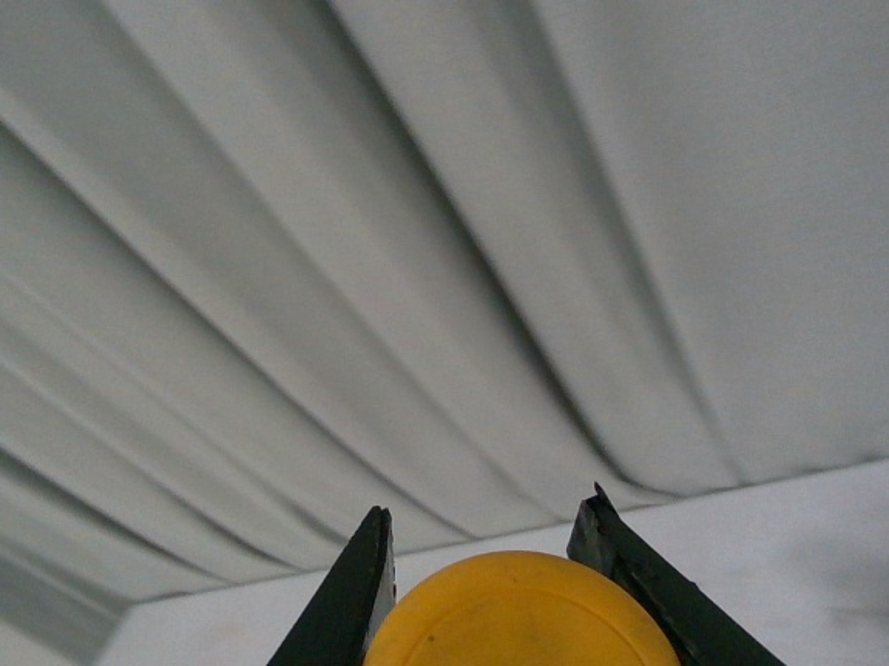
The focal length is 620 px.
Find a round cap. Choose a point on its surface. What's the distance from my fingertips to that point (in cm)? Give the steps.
Where the fingertips would meet: pixel (459, 515), depth ≈ 10.0 cm
Round cap: pixel (511, 646), depth ≈ 6.5 cm
Forward = object depth - fingertip depth = 6.5 - 10.0 = -3.5 cm
Right of the fingertips ≈ 0.3 cm
Down from the fingertips ≈ 0.6 cm
Distance = √(forward² + right² + down²) = √((-3.5)² + 0.3² + 0.6²) = 3.6 cm
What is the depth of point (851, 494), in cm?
37.4
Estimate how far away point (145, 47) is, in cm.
26.3
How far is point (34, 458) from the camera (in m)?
0.584
